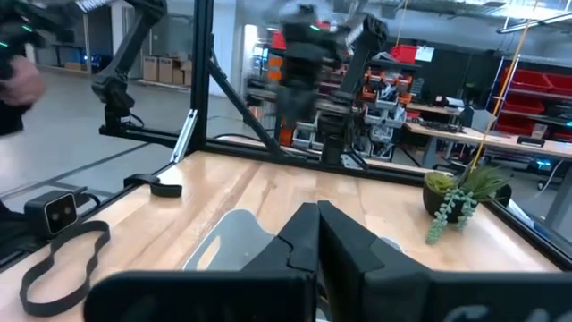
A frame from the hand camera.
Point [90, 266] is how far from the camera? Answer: 31.7 cm
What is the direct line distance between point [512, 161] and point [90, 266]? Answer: 436.8 cm
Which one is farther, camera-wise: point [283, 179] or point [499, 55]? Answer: point [499, 55]
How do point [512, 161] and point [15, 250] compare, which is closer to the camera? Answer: point [15, 250]
